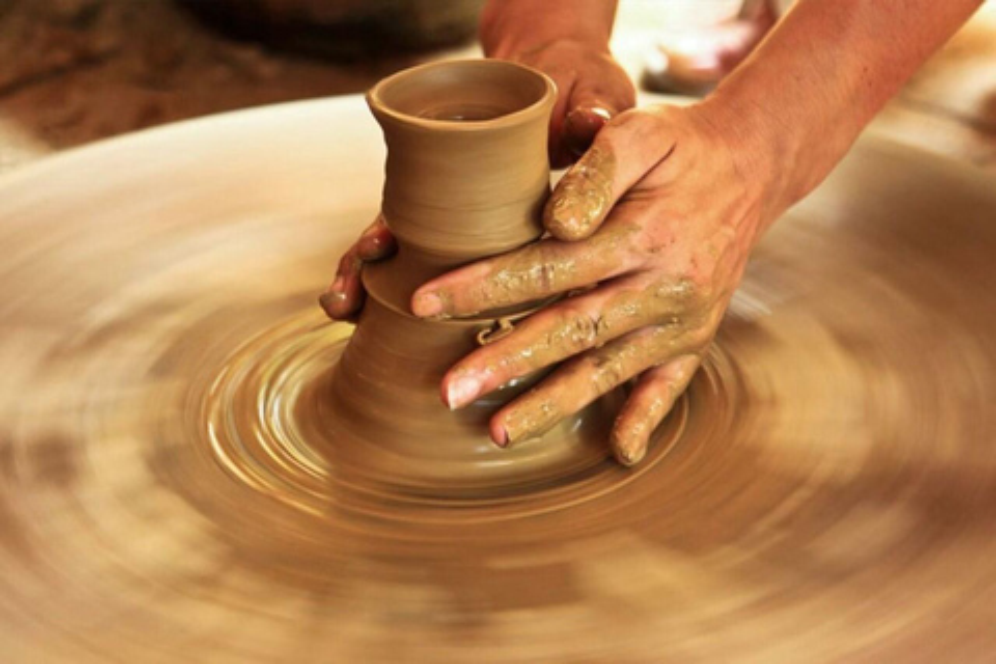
How much does the wet clay pot measure along its longest side? Report lengths in centimetres. Answer: ~19.0 centimetres.
Depth to the wet clay pot, please. Report lengths in centimetres. Answer: ~89.6 centimetres.
